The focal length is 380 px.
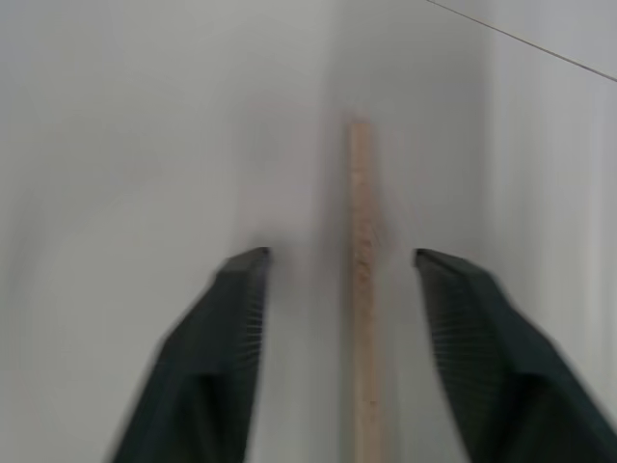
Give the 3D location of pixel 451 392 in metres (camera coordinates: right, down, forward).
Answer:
(0.030, 0.034, 0.081)

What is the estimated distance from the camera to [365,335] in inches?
4.12

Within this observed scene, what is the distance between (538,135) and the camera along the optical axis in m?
0.123

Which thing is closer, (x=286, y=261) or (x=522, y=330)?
(x=522, y=330)

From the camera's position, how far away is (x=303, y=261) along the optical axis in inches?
4.17

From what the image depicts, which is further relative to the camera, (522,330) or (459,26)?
(459,26)

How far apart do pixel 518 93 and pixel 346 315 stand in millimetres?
93

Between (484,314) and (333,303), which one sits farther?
(333,303)

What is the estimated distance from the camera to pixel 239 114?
109 mm

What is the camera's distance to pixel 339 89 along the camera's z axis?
0.115 meters

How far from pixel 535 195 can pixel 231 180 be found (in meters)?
0.094

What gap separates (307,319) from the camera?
0.103 metres

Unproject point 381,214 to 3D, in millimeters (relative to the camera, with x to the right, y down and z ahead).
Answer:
(21, -5, 110)

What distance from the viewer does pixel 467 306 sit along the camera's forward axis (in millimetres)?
73

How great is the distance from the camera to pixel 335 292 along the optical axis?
0.105 meters

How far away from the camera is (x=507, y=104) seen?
0.123 metres

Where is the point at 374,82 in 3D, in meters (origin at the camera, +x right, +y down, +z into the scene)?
(0.020, -0.046, 0.116)

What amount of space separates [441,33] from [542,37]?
0.037 m

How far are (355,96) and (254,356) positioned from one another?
8.0 centimetres

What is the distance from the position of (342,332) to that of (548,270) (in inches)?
2.69
